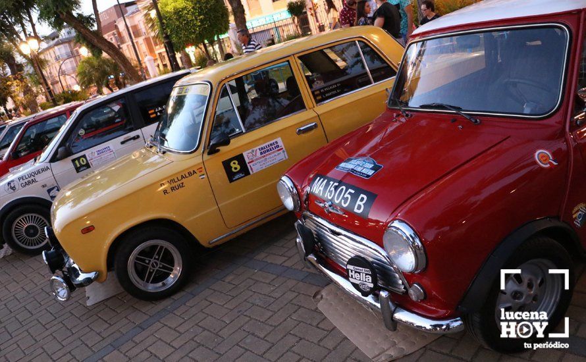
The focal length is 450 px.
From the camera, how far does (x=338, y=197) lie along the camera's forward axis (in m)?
2.86

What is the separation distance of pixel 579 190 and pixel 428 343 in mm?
1320

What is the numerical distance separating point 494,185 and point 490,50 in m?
1.12

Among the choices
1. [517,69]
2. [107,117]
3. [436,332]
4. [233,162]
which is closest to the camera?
[436,332]

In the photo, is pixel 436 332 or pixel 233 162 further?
pixel 233 162

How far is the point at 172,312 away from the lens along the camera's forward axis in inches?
168

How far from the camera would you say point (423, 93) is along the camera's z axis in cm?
346

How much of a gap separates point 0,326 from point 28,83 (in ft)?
90.8

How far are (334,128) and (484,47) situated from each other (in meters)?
1.97

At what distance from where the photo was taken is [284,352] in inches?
129

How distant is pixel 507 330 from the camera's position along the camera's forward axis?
257 cm

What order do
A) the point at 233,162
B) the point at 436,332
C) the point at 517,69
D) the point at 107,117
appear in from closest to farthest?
1. the point at 436,332
2. the point at 517,69
3. the point at 233,162
4. the point at 107,117

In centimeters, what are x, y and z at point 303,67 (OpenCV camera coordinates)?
(11, -120, 475)

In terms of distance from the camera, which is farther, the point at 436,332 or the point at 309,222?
the point at 309,222

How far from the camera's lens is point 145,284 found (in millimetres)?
4449

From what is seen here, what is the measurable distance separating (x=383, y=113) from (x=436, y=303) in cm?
184

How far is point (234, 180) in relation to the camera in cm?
452

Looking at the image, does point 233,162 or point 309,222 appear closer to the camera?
point 309,222

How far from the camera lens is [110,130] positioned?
6.91m

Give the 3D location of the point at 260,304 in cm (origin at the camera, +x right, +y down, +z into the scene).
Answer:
(-29, 109, 397)

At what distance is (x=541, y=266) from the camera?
259 centimetres

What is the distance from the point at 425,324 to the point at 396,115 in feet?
5.66

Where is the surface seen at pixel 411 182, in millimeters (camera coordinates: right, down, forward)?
(680, 9, 2580)
